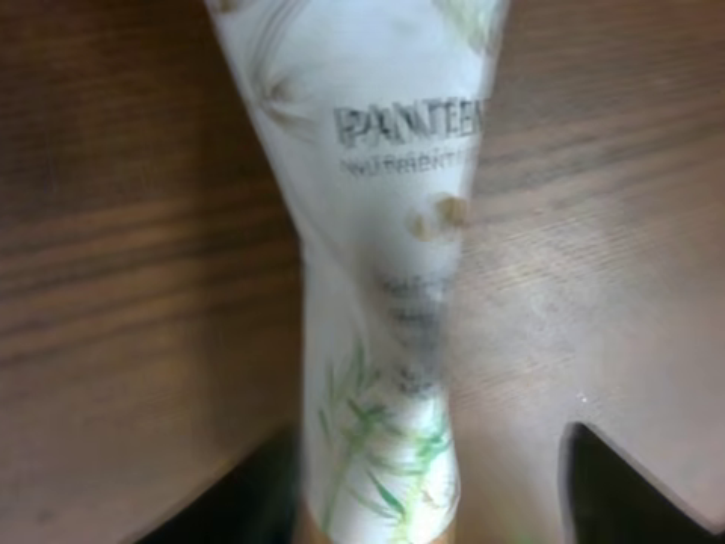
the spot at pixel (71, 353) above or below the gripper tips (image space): above
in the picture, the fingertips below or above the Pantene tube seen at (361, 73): below
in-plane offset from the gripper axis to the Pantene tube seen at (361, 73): left: 10 mm and up: 67 mm
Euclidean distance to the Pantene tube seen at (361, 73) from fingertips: 69 mm
